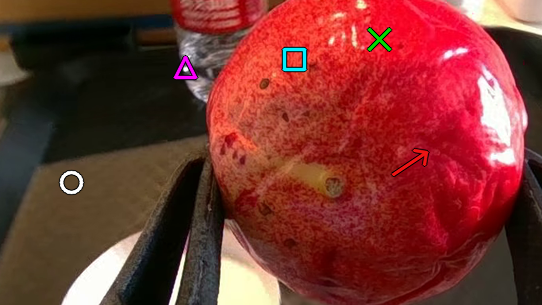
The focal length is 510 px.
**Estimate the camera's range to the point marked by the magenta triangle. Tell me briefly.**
That's 37.7cm.

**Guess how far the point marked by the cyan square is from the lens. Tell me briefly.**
Approximately 9.1cm.

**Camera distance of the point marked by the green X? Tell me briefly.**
I'd estimate 8.6cm.

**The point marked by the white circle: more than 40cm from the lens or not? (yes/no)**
no

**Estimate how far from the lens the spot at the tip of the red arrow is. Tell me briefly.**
Estimated at 8.3cm.

